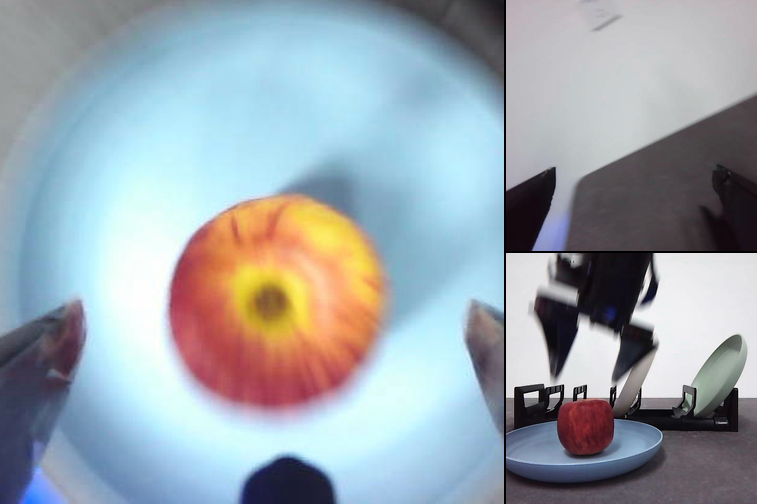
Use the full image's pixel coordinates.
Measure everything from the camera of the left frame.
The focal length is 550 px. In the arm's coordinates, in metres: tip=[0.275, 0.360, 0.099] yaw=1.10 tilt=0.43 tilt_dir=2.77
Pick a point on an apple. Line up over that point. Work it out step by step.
Apple: pixel (277, 298)
Going straight down, the gripper lands at: (281, 307)
Error right in the picture ~ -0.001 m
Error up in the picture ~ 0.003 m
Picture right, in the arm's axes = (cos(yaw), sin(yaw)) = (cos(1.10), sin(1.10)) = (0.454, 0.891)
Picture up, in the arm's axes = (-sin(yaw), cos(yaw)) = (-0.891, 0.454)
Move = error right * picture right + error up * picture up = -0.001 * (0.454, 0.891) + 0.003 * (-0.891, 0.454) = (-0.003, 0.000) m
Target = tip + move = (0.275, 0.360) + (-0.003, 0.000) = (0.272, 0.360) m
Length of the move = sqrt((-0.003)**2 + 0.000**2) = 0.003 m
Already lined up (within 0.02 m)? 0.003 < 0.02, so yes
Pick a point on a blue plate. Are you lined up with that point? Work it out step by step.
Blue plate: pixel (246, 103)
Going straight down, the gripper lands at: (281, 307)
Error right in the picture ~ -0.016 m
Error up in the picture ~ 0.071 m
Picture right, in the arm's axes = (cos(yaw), sin(yaw)) = (cos(1.10), sin(1.10)) = (0.454, 0.891)
Picture up, in the arm's axes = (-sin(yaw), cos(yaw)) = (-0.891, 0.454)
Move = error right * picture right + error up * picture up = -0.016 * (0.454, 0.891) + 0.071 * (-0.891, 0.454) = (-0.071, 0.018) m
Target = tip + move = (0.275, 0.360) + (-0.071, 0.018) = (0.204, 0.378) m
Length of the move = sqrt((-0.071)**2 + 0.018**2) = 0.073 m
Lined up (within 0.02 m)? 0.073 >= 0.02, so no
